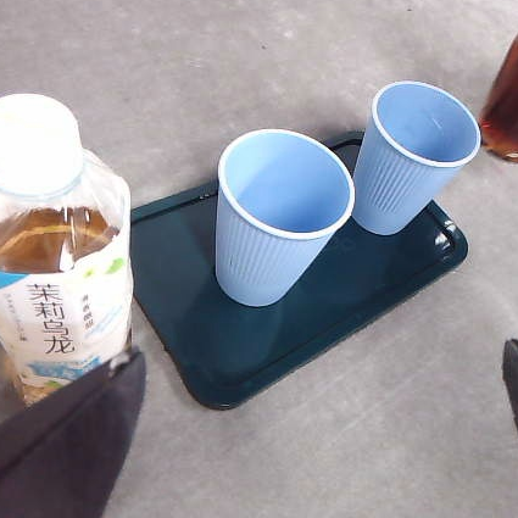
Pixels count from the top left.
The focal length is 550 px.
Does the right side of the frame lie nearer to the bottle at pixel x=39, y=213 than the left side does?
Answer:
No
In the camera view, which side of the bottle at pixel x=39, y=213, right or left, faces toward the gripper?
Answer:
Right
